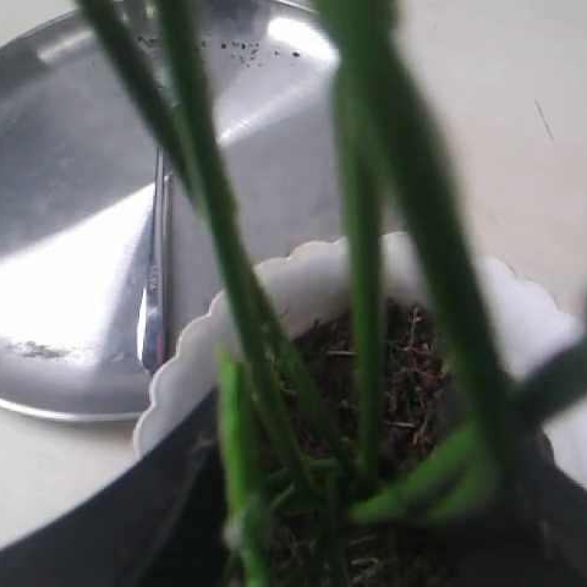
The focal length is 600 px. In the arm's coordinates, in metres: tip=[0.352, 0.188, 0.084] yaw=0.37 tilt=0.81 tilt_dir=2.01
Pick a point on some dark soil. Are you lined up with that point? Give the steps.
Dark soil: pixel (388, 557)
Spot straight below the gripper: (356, 486)
Gap right in the image ≈ 0.010 m
Gap up in the image ≈ -0.022 m
Image right, in the arm's axes = (cos(yaw), sin(yaw)) = (cos(0.37), sin(0.37)) = (0.932, 0.362)
Image up, in the arm's axes = (-sin(yaw), cos(yaw)) = (-0.362, 0.932)
Move = gap right × image right + gap up × image up = 0.010 × (0.932, 0.362) + (-0.022) × (-0.362, 0.932) = (0.017, -0.017) m
New position = tip + move = (0.352, 0.188) + (0.017, -0.017) = (0.369, 0.171) m
Length of the move = √(0.017² + (-0.017)²) = 0.024 m
Lined up (within 0.02 m)? 0.024 ≥ 0.02, so no
